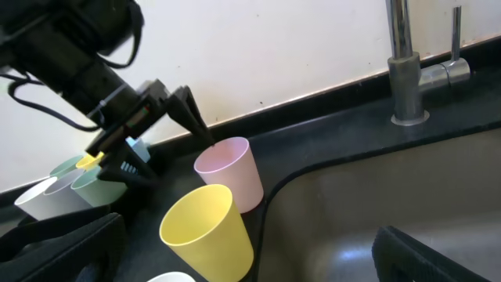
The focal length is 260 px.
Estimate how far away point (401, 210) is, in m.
0.364
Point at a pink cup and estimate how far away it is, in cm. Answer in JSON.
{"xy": [232, 169], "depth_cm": 30.0}
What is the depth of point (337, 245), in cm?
38.0
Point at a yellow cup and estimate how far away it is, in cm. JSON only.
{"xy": [200, 225], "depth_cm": 27.3}
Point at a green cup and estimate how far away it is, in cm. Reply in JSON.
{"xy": [99, 192], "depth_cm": 42.6}
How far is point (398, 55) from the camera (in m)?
0.328
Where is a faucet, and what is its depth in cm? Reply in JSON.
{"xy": [412, 81], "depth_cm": 33.1}
